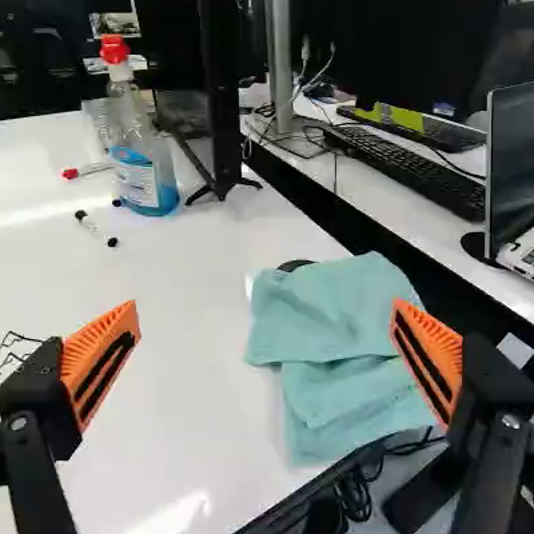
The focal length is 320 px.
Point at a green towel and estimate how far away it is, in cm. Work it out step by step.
Pixel: (321, 313)
Endpoints: (322, 263), (352, 449)
Size in the image = √((352 - 322)² + (449 - 263)²) = 188 px
True size ≈ 19.6 cm
Depth = focal length · true size / size in the image = 320 · 19.6 / 188 = 33.4 cm
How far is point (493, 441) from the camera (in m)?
0.097
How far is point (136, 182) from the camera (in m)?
0.521
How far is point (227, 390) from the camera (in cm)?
31.0
